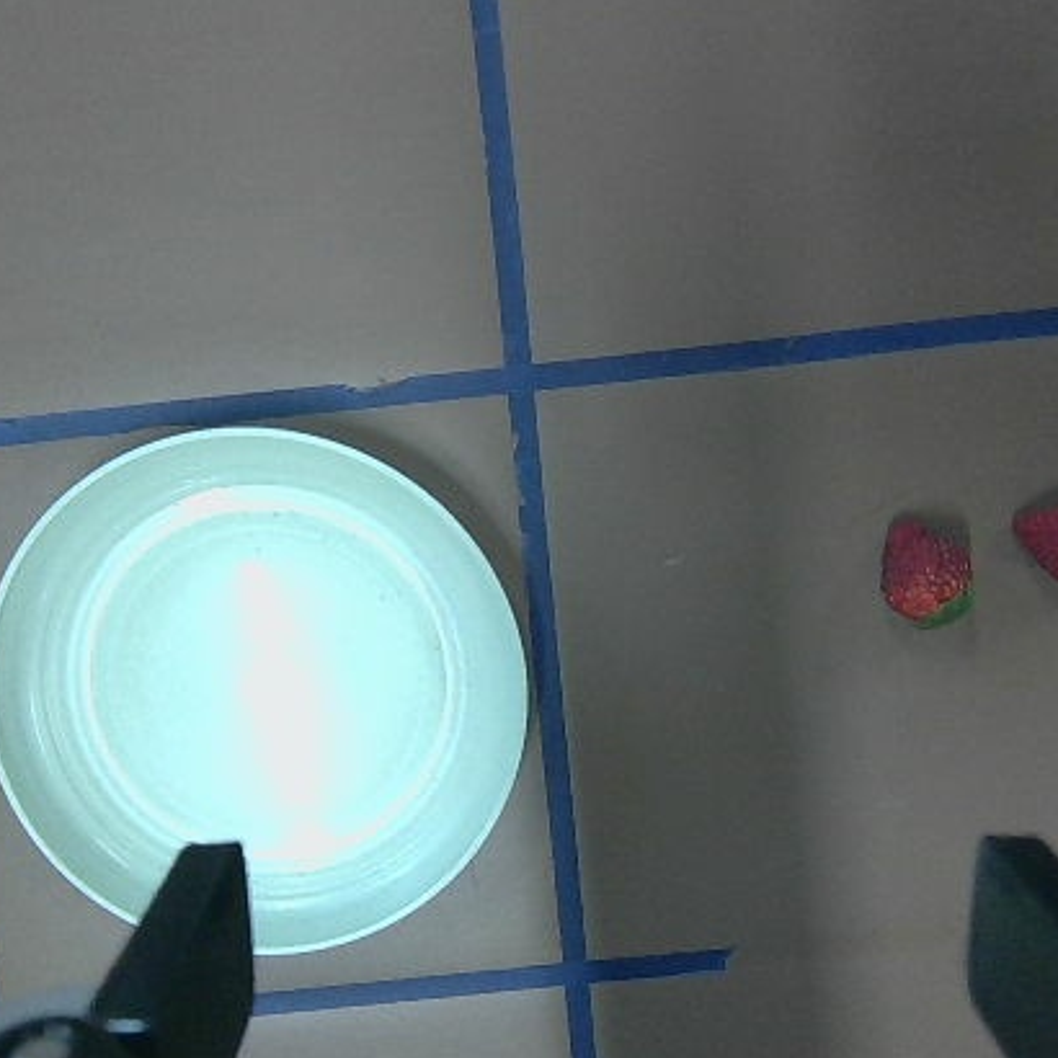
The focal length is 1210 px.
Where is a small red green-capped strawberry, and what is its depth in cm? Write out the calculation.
Pixel: (922, 574)
Edges: (926, 525), (926, 628)
Size in the image = 628 − 525 = 103 px
Real size ≈ 3.9 cm
Distance from the camera = focal length × real size ÷ size in the image = 1210 × 3.9 ÷ 103 = 45.8 cm
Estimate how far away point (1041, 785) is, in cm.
47.3
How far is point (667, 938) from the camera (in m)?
0.483
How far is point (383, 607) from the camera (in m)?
0.449
